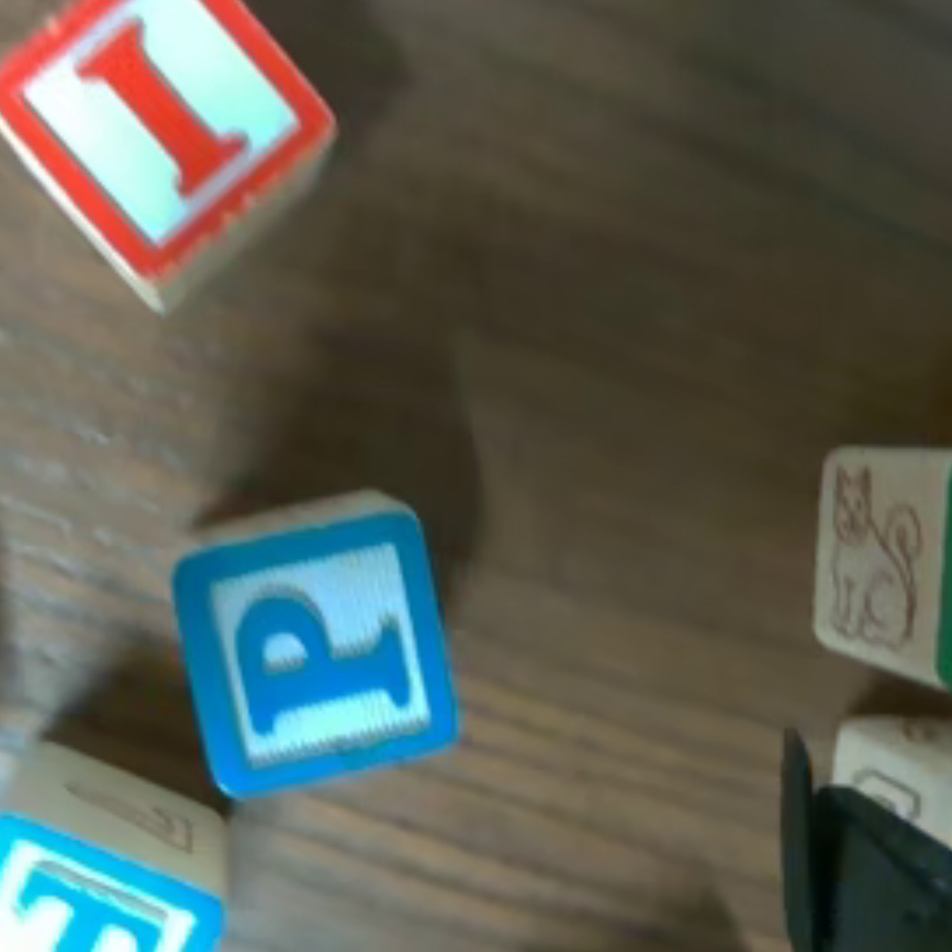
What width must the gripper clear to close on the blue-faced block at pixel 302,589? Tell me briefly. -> Somewhere near 3.0 cm.
